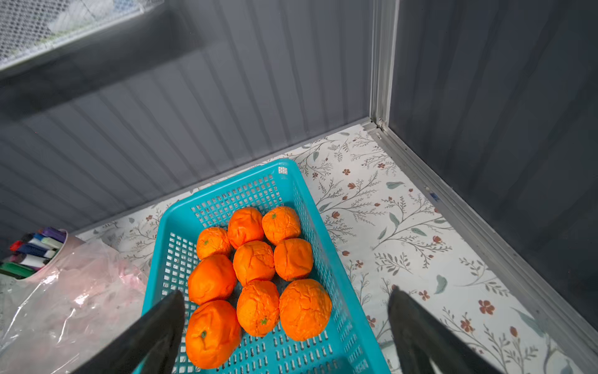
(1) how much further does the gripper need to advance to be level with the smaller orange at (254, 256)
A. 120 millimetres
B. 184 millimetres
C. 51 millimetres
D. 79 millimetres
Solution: B
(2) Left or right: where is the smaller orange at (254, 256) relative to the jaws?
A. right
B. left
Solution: B
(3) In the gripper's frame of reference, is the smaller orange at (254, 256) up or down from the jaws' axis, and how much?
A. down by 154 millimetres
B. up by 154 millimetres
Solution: A
